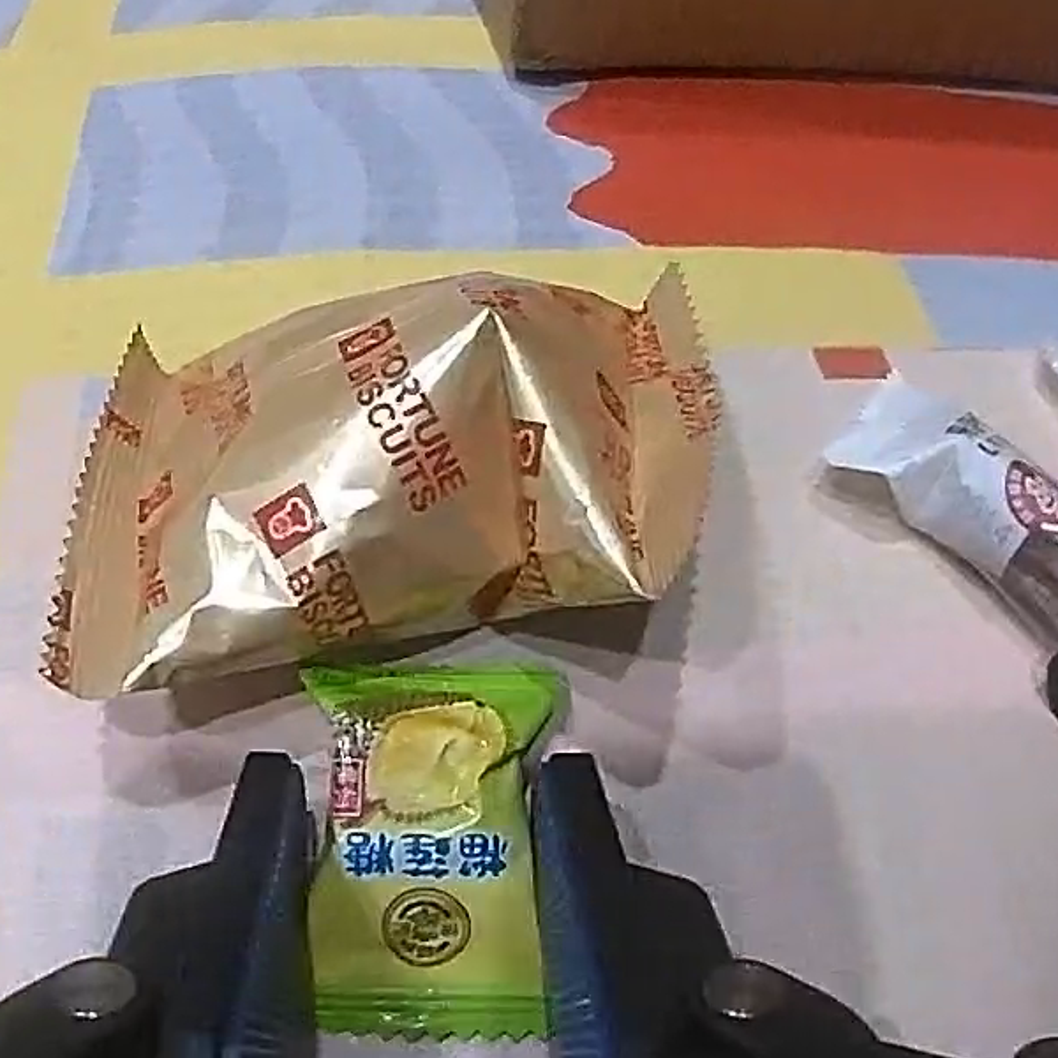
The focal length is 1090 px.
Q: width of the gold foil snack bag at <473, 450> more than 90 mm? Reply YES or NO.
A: NO
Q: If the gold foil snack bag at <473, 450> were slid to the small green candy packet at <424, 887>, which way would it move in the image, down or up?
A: Down
